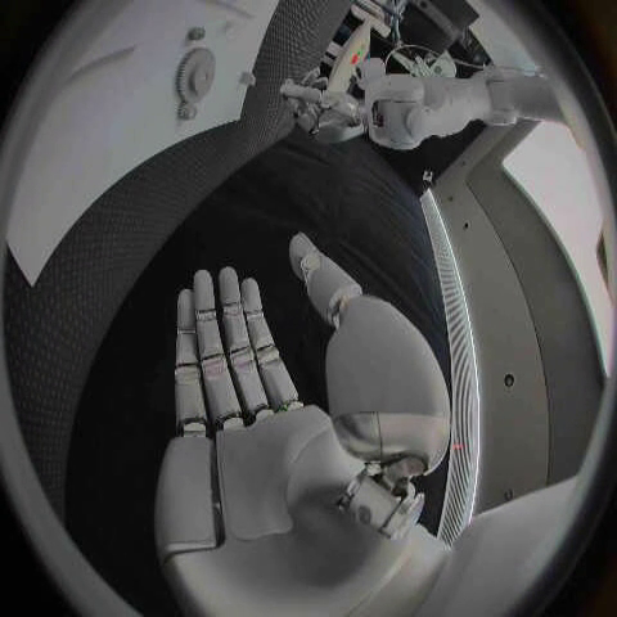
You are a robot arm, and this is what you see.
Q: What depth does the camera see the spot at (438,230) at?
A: 169 centimeters.
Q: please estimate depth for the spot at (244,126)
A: 29 centimeters.
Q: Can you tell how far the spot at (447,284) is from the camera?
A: 136 centimeters.
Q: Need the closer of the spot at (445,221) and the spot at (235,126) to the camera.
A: The spot at (235,126).
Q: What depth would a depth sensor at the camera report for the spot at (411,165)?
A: 192 centimeters.
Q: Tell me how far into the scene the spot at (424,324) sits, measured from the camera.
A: 106 centimeters.
